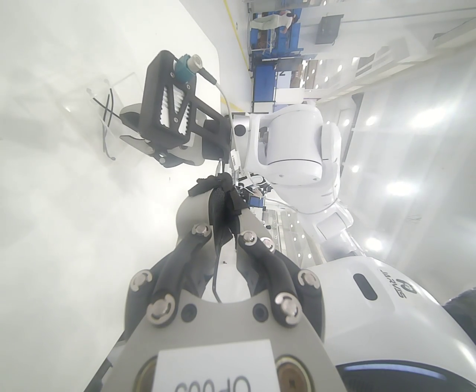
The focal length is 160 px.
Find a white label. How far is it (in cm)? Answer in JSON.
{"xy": [243, 366], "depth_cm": 4.6}
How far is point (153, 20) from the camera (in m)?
0.313
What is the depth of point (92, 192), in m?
0.228
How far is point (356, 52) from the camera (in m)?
4.124
